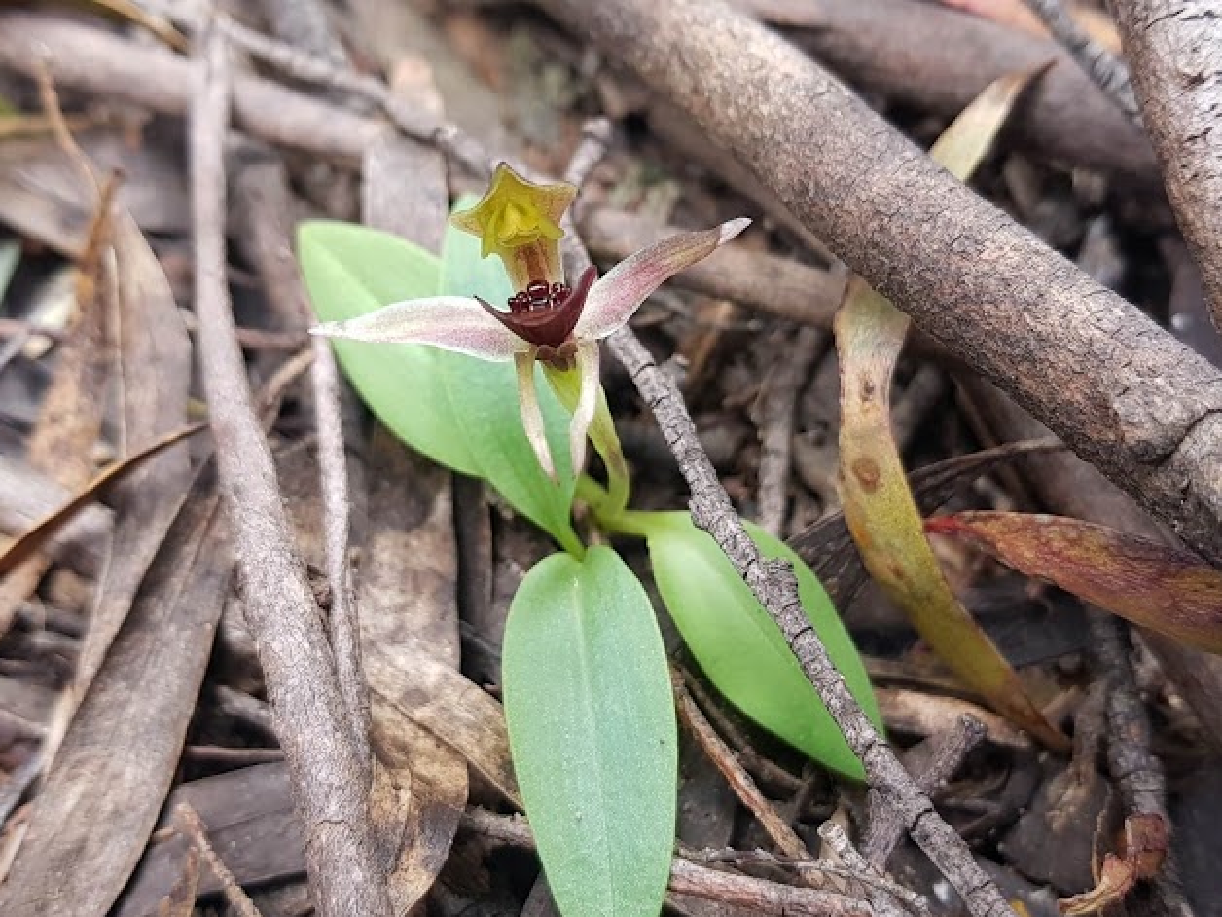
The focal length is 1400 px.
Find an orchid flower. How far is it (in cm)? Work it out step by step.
Position in the image: (539, 304)
Edges: (314, 331), (748, 224)
Apparent size = √((748 - 314)² + (331 - 224)²) = 447 px
True size ≈ 3.6 cm
Distance from the camera = focal length · true size / apparent size = 1400 · 3.6 / 447 = 11.3 cm
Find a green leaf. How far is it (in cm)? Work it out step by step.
Position in the image: (434, 378)
Edges: (308, 222), (578, 546)
Apparent size = √((578 - 308)² + (546 - 222)²) = 422 px
True size ≈ 4.0 cm
Distance from the camera = focal length · true size / apparent size = 1400 · 4.0 / 422 = 13.3 cm
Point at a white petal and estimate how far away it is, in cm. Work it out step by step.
Position in the image: (432, 328)
Edges: (312, 330), (528, 343)
Apparent size = √((528 - 312)² + (343 - 330)²) = 216 px
True size ≈ 1.8 cm
Distance from the camera = focal length · true size / apparent size = 1400 · 1.8 / 216 = 11.7 cm
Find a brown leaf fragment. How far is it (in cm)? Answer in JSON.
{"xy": [1152, 592], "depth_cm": 10.8}
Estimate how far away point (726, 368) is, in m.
0.150
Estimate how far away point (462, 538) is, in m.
0.137
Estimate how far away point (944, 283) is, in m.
0.106
